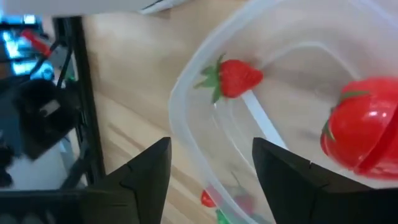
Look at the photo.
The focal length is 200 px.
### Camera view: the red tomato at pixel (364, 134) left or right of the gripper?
Right.

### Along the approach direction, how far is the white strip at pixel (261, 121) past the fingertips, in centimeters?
About 7.5 centimeters.

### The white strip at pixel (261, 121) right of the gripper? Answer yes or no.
Yes.

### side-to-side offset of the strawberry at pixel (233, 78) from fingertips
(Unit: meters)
0.017 meters right.

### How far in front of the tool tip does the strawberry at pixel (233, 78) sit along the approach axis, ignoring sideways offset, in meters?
About 0.064 meters.

